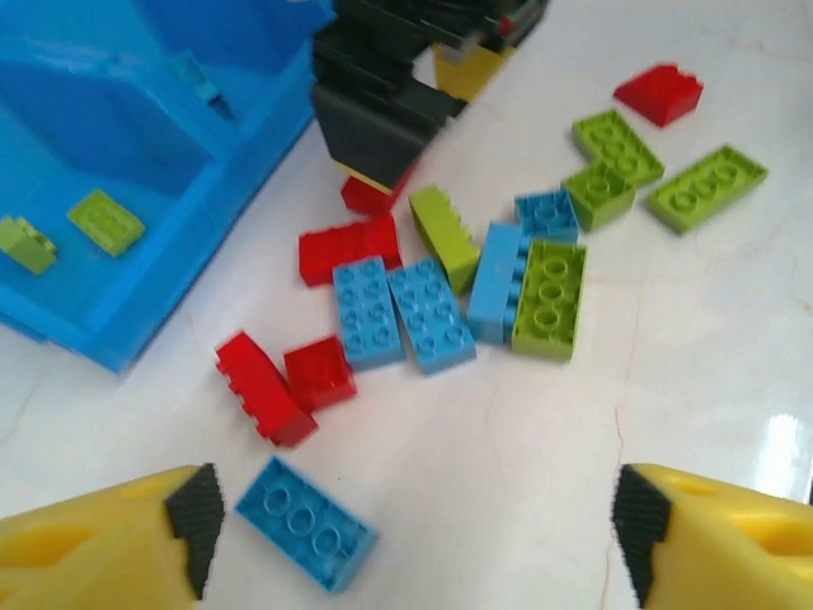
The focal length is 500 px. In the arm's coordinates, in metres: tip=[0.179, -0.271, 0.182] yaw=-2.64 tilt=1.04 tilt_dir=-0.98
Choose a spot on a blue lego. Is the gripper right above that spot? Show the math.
Blue lego: pixel (305, 521)
Going straight down, the gripper lands at: (471, 572)
Gap right in the image ≈ -0.074 m
Gap up in the image ≈ 0.021 m
Image right, in the arm's axes = (cos(yaw), sin(yaw)) = (cos(-2.64), sin(-2.64)) = (-0.877, -0.481)
Image up, in the arm's axes = (-sin(yaw), cos(yaw)) = (0.481, -0.877)
Move = gap right × image right + gap up × image up = -0.074 × (-0.877, -0.481) + 0.021 × (0.481, -0.877) = (0.075, 0.017) m
Target = tip + move = (0.179, -0.271) + (0.075, 0.017) = (0.254, -0.254) m
Length of the move = √(0.075² + 0.017²) = 0.077 m
Lined up (within 0.02 m)? 0.077 ≥ 0.02, so no
